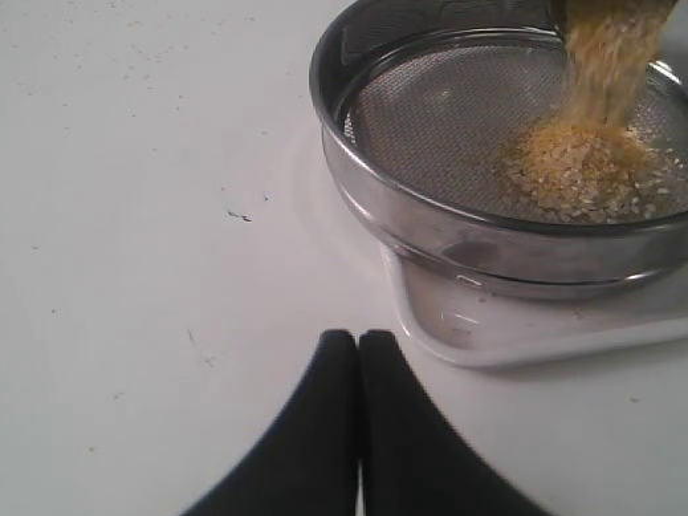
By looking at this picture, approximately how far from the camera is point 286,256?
12.07 inches

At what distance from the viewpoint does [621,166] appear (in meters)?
0.296

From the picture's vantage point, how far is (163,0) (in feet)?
1.565

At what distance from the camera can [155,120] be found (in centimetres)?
38.2

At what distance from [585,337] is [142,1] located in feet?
1.300

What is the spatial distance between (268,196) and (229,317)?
0.244 feet

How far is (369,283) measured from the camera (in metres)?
0.293

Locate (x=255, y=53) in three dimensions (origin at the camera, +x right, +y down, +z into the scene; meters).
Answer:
(-0.059, -0.134, 0.421)

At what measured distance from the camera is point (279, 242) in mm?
312

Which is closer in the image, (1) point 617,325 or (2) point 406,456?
(2) point 406,456

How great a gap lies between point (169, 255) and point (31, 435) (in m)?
0.094

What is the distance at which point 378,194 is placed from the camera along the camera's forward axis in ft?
0.876

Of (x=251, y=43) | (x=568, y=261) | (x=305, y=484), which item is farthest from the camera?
(x=251, y=43)

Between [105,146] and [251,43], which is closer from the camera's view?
[105,146]

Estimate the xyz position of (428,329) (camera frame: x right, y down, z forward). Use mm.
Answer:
(35, 29, 271)

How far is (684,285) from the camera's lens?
0.279m

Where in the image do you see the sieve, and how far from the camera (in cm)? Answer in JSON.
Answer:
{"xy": [455, 226], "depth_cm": 24.7}

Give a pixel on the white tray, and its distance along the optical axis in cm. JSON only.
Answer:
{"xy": [587, 325], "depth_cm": 27.0}

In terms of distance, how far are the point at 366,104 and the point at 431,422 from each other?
291mm
